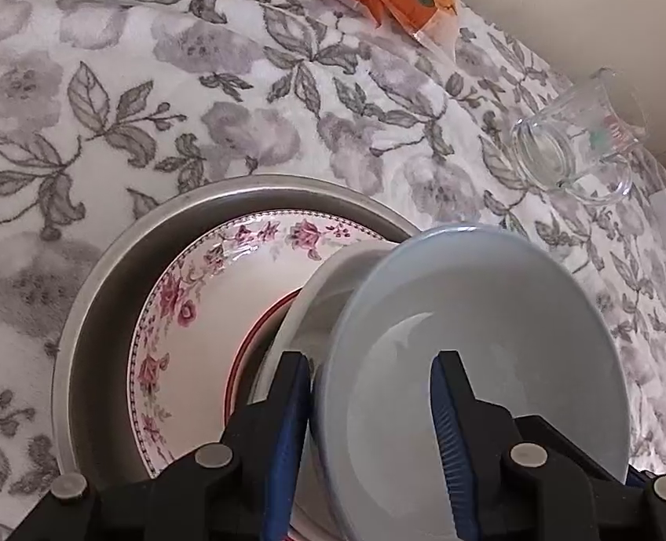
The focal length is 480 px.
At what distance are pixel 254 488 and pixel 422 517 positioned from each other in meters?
0.08

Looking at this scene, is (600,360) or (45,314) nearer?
(600,360)

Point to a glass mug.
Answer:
[573, 151]

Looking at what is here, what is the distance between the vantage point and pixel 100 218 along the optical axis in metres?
0.24

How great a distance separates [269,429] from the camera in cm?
8.9

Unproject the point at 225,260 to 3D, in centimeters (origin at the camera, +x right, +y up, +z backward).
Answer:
(-5.2, 0.5, -22.8)

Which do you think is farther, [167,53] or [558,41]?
[558,41]

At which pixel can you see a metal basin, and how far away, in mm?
(95,331), 176 mm

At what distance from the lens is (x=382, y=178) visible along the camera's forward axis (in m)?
0.34

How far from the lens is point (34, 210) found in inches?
8.78

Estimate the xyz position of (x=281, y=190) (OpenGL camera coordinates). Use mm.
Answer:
(-26, 40, -239)

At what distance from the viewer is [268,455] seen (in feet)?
0.27

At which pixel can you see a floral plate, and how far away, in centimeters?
(197,308), 21.9 centimeters

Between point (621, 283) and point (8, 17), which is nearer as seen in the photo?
point (8, 17)

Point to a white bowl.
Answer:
[323, 308]

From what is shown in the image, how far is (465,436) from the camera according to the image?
8.7 centimetres

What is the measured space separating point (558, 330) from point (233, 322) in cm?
14.6

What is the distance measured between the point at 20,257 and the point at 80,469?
121mm

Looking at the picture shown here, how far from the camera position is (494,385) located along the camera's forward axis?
0.17m

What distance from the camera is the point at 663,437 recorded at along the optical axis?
405 mm

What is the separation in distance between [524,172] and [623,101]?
0.12m

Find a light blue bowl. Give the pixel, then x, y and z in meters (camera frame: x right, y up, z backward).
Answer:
(487,371), at (0.055, -0.037, -0.165)
